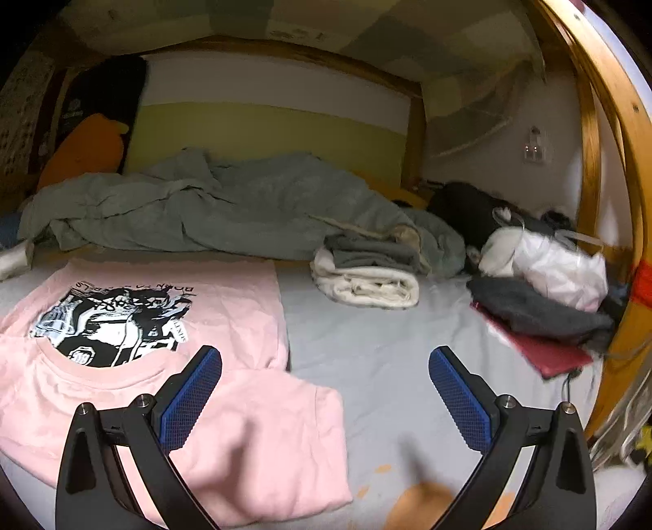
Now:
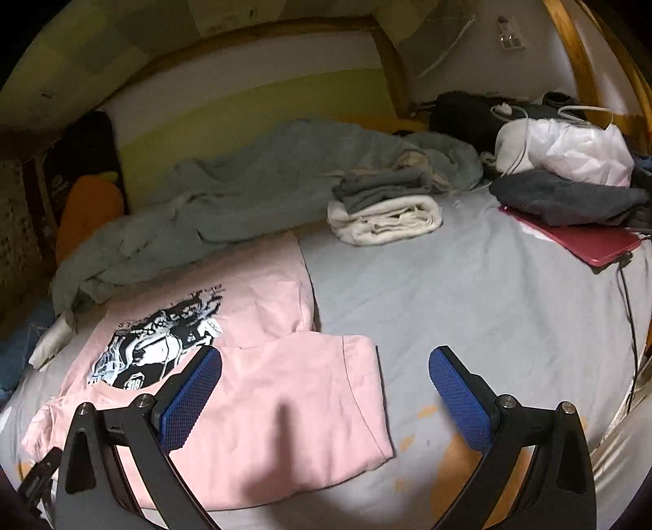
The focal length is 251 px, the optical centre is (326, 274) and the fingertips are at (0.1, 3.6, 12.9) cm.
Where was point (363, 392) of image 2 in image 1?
[330, 442]
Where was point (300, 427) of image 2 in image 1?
[268, 461]
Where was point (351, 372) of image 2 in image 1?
[320, 421]
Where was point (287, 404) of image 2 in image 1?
[256, 436]
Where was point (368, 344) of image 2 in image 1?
[338, 399]
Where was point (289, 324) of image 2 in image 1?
[263, 358]
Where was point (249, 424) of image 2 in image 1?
[214, 446]
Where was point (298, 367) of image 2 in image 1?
[271, 403]
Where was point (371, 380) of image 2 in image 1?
[338, 432]
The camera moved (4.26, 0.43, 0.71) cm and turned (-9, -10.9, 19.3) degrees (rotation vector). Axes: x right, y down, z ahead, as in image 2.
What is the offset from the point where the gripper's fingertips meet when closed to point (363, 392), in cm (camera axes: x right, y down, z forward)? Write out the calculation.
In image 1: (330, 442)
Lens distortion: too large to triangulate
Depth ≈ 15.2 cm
Right of the camera ≈ 2.5 cm
Down from the camera ≈ 7.8 cm
From the fingertips = (right, down, depth) − fingertips = (2.5, 7.8, 15.2) − (0.1, 3.6, 12.9) = (2.4, 4.2, 2.3) cm
Between the fingers? no
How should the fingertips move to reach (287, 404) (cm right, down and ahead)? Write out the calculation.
In image 1: (256, 436)
Lens distortion: large, but it has little effect on this depth
Corrected for the turn = (256, 436) rotated by (9, 10.9, -19.3) degrees = (353, 388)
Parallax in x = 353 − 287 = 66 px
Pixels from centre = 353 − 326 = 27 px
Depth = (focal length × move right − pixels from centre × move ahead) / parallax = (251 × 4.26 − 27 × 0.71) / 66 = (1069.26 − 19.17) / 66 = 1050.09 / 66 = 15.9 cm
Right of the camera ≈ -2.8 cm
Down from the camera ≈ 9.1 cm
From the fingertips = (right, down, depth) − fingertips = (-2.8, 9.1, 15.9) − (0.1, 3.6, 12.9) = (-2.9, 5.5, 3.0) cm
Between the fingers? no
